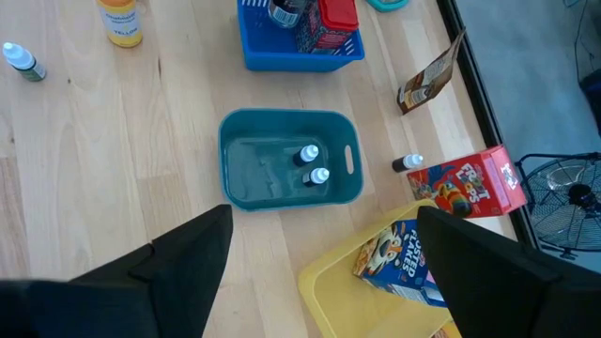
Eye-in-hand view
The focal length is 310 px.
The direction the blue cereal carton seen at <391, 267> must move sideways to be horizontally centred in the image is left.
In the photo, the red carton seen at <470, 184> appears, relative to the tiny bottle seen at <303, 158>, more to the right.
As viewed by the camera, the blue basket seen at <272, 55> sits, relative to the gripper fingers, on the left.
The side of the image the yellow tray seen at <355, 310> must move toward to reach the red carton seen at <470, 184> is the right.
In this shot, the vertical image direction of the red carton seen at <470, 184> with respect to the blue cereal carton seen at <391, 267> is up.
